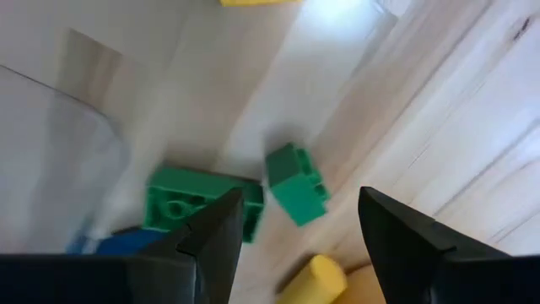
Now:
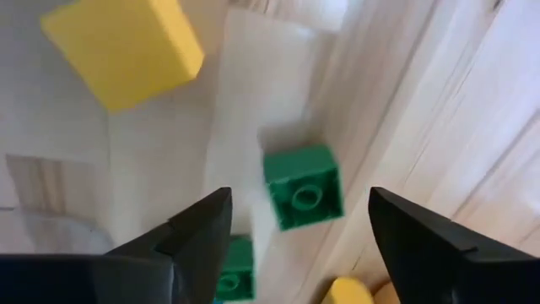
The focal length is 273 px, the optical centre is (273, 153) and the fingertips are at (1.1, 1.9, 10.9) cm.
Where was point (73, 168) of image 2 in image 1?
[128, 66]
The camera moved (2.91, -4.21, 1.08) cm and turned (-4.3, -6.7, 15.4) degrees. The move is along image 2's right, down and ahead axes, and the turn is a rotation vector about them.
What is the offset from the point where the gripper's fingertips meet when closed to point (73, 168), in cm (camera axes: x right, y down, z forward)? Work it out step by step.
Match in image 1: (128, 66)
Lens distortion: small
Corrected for the turn = (128, 66) rotated by (4.3, 6.7, -15.4) degrees = (144, 85)
Disparity in y = 85 - 168 = -83 px
Pixels from centre = 85 - 153 = -68 px
Depth = (focal length · move down - pixels from centre · move ahead) / disparity = (273 · (-4.21) - (-68) · 1.08) / (-83) = (-1149.33 - (-73.44)) / (-83) = -1075.89 / (-83) = 13.0 cm
Right of the camera ≈ -9.7 cm
Down from the camera ≈ 0.7 cm
Offset = (right, down, depth) - fingertips = (-9.7, 0.7, 13.0) - (1.1, 1.9, 10.9) = (-10.8, -1.2, 2.1) cm
Between the fingers? no
